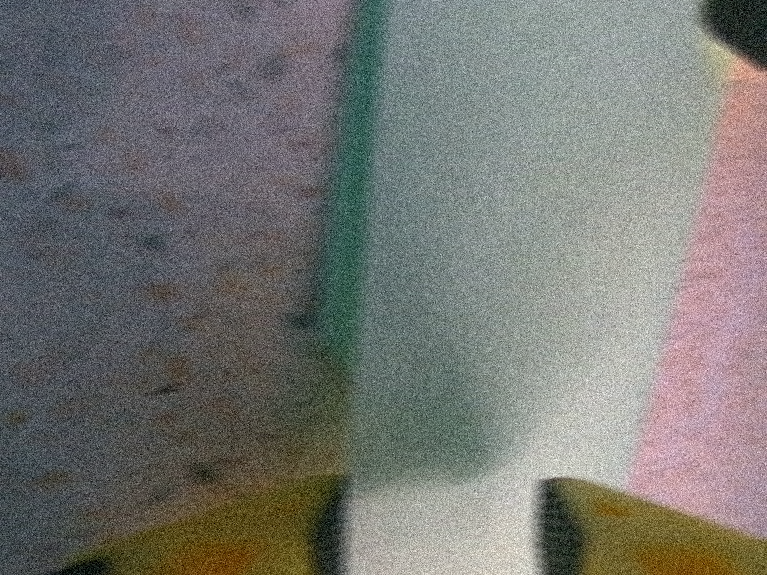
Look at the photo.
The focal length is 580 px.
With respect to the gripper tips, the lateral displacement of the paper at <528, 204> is 0.014 m right.
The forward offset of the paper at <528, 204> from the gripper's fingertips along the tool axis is 0.031 m.
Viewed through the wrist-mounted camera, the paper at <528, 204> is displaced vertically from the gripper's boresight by 0.040 m up.
